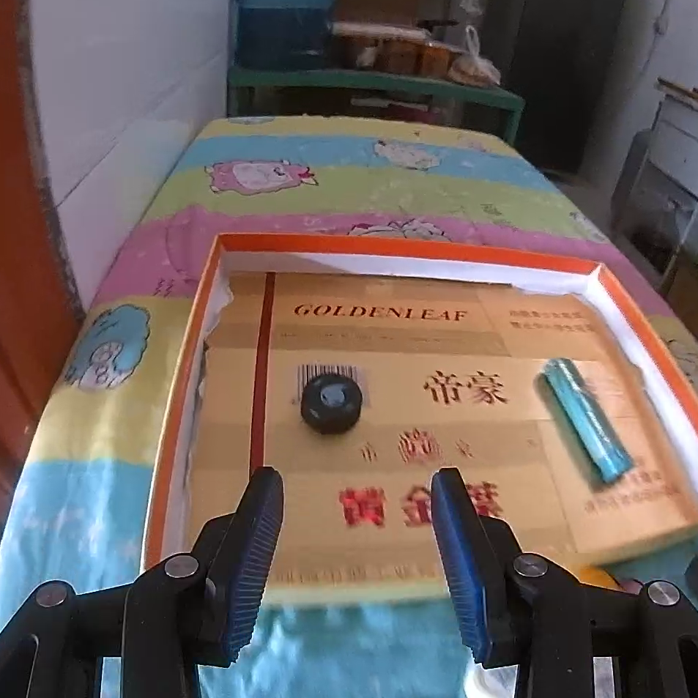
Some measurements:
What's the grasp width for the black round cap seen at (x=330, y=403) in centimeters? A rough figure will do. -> 3 cm
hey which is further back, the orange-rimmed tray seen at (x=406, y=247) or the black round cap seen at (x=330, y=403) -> The orange-rimmed tray
